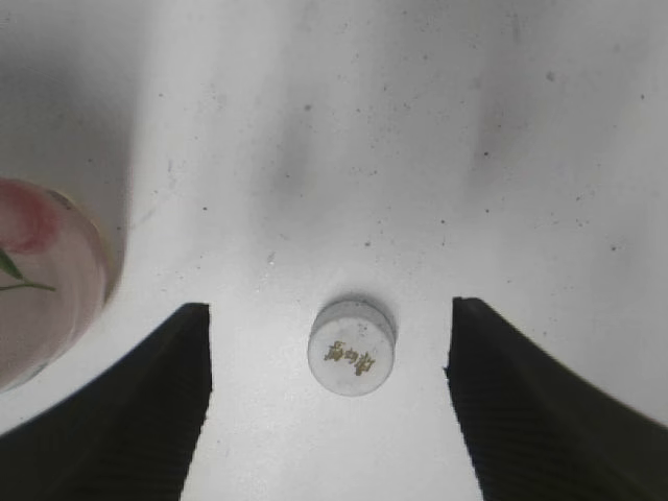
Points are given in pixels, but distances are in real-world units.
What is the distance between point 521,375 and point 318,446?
0.408 feet

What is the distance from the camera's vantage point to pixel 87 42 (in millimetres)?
162

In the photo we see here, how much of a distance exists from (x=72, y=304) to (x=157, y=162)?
52mm

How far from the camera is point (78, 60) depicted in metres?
0.164

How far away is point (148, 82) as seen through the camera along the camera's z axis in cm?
16.4

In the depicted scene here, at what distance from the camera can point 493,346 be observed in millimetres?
94

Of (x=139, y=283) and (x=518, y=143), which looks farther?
(x=139, y=283)

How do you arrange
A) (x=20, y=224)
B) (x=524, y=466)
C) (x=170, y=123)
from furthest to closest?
(x=170, y=123)
(x=20, y=224)
(x=524, y=466)

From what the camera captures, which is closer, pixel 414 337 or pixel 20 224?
pixel 20 224

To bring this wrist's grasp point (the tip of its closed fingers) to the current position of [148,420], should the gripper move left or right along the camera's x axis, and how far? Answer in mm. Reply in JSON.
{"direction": "left", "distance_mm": 29}

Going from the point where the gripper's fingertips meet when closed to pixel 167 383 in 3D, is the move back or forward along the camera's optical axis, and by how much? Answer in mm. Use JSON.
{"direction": "back", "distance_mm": 29}

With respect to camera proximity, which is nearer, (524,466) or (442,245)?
(524,466)

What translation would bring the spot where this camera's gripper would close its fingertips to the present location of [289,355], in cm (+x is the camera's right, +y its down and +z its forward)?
(-1.5, 1.9, 6.1)

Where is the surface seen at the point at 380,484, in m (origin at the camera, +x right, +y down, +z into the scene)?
(0.016, 0.094, 0.191)

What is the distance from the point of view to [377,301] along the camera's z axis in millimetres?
174

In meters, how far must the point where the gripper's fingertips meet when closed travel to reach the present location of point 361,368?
0.051

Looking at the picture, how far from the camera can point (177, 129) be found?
0.546ft

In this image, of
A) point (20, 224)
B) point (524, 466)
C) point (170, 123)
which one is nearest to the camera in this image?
point (524, 466)

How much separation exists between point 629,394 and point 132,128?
0.186 metres

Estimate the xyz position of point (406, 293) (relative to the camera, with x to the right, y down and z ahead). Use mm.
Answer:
(24, 21, 172)

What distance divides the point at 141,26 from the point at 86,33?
0.060 ft

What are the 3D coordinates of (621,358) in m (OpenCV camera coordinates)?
(0.094, 0.042, 0.170)

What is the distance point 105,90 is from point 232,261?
68 mm

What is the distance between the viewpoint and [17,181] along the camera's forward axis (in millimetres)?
161

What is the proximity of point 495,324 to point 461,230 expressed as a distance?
0.066m

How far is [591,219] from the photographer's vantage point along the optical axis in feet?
0.525

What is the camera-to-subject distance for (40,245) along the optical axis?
149 millimetres
